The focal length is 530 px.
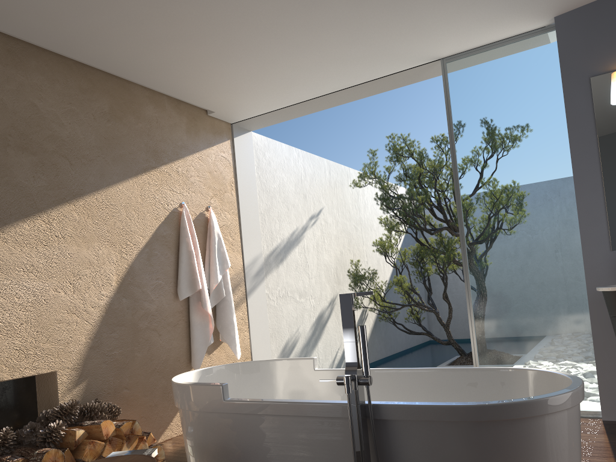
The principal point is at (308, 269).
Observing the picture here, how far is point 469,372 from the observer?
2775 mm

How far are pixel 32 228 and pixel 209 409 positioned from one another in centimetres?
200

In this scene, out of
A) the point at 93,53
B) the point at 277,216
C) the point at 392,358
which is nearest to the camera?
the point at 93,53

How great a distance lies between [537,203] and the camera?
13.7 feet

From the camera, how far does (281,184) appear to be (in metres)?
6.42

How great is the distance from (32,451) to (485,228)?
361 centimetres

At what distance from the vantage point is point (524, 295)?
422 cm

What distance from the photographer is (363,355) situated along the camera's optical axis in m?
2.10

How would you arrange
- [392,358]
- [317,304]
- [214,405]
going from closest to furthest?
[214,405], [317,304], [392,358]

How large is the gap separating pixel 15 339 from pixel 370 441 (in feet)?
8.24

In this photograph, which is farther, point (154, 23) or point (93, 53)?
point (93, 53)

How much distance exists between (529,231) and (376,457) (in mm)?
2767

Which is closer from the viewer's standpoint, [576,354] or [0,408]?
[0,408]

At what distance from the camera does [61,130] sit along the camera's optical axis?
389cm

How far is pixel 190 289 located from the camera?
4.76m

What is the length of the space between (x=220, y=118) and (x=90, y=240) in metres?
2.13

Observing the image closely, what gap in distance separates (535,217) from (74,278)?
352 centimetres

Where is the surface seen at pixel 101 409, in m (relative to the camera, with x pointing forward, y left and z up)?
(3.68, 1.42, -0.97)

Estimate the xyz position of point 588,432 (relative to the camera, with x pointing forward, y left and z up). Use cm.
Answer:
(358, -189, -110)

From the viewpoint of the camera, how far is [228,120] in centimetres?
557

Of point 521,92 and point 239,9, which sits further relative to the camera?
point 521,92

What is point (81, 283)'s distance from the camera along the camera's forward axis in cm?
390

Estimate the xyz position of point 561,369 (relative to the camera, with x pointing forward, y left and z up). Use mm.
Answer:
(4082, -1945, -763)
